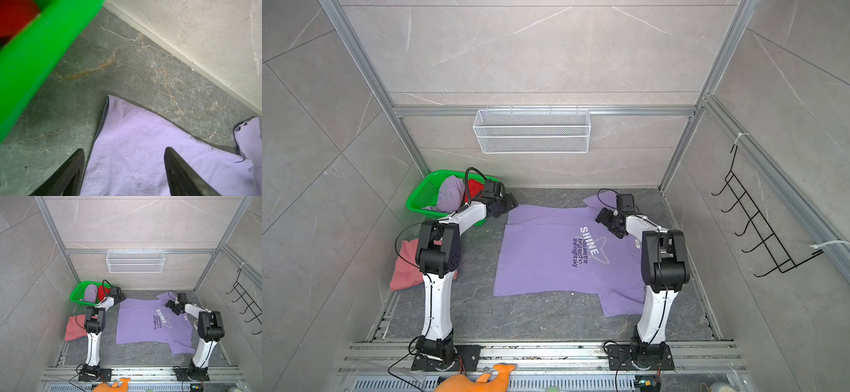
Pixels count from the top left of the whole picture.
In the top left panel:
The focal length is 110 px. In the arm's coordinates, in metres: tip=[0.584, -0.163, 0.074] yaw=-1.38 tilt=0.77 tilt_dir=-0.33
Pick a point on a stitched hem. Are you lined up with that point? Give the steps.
Stitched hem: at (103, 149)
Where the gripper would land if lowered straight down: (105, 143)
Error right in the picture ≈ -0.002 m
Error up in the picture ≈ -0.006 m
Picture right, in the arm's axes = (cos(yaw), sin(yaw)) = (cos(-1.38), sin(-1.38)) = (0.190, -0.982)
Picture up, in the arm's axes = (-sin(yaw), cos(yaw)) = (0.982, 0.190)
Move = error right * picture right + error up * picture up = -0.002 * (0.190, -0.982) + (-0.006) * (0.982, 0.190) = (-0.006, 0.001) m
Target = tip + move = (0.584, -0.163) + (-0.006, 0.001) = (0.578, -0.162) m
Distance to move = sqrt((-0.006)^2 + 0.001^2) = 0.006 m
Lined up (within 0.02 m)? 0.006 < 0.02, so yes
